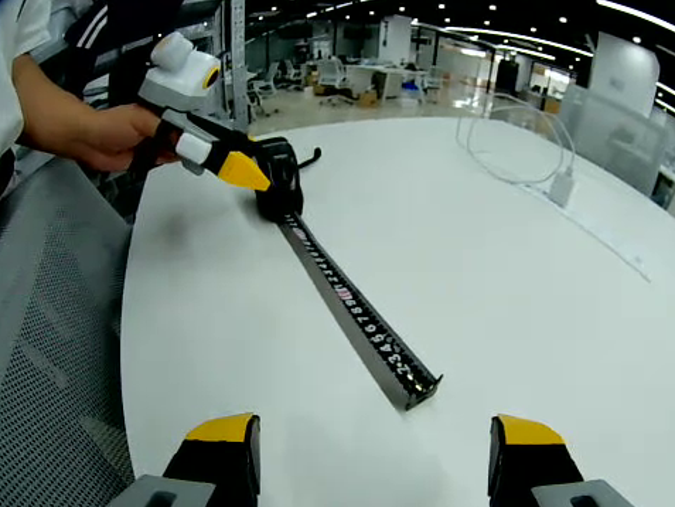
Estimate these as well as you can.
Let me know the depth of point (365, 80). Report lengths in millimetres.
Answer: 3912mm
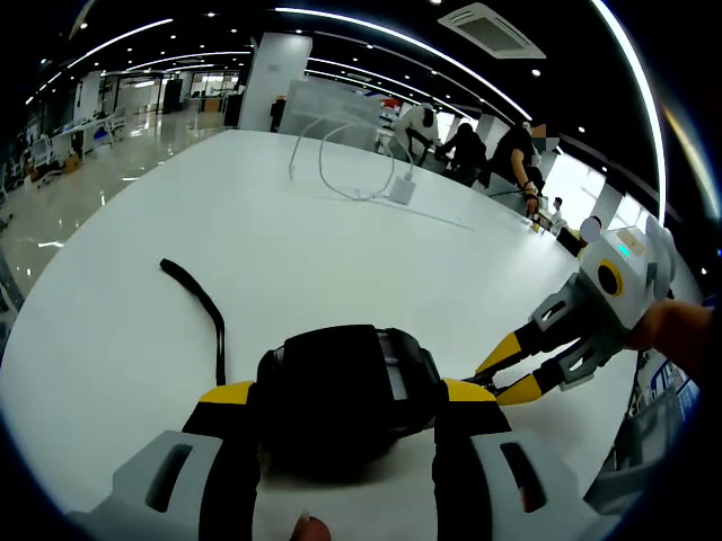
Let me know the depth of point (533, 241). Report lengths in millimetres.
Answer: 781mm
